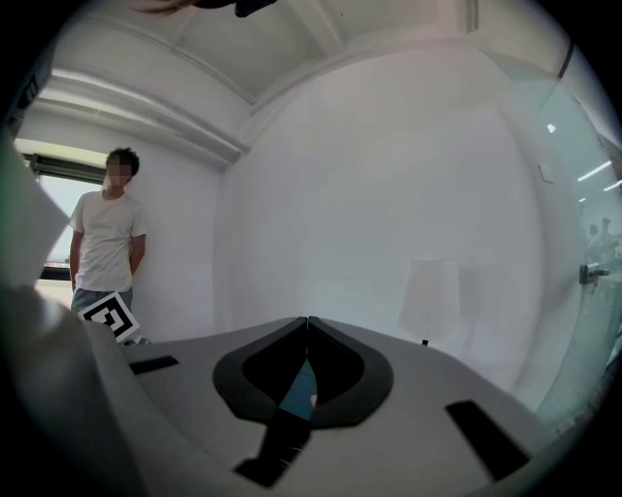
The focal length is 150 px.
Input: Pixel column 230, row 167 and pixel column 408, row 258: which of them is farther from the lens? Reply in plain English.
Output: The farther one is pixel column 230, row 167.
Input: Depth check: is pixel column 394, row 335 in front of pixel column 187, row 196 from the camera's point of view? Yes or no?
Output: yes
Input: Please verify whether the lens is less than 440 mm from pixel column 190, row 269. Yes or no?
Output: no
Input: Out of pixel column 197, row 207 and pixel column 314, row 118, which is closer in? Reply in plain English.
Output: I'd say pixel column 314, row 118.
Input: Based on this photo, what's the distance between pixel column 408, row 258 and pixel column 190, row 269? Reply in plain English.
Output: roughly 1592 mm
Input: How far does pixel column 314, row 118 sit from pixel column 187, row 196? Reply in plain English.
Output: It comes to 1249 mm.
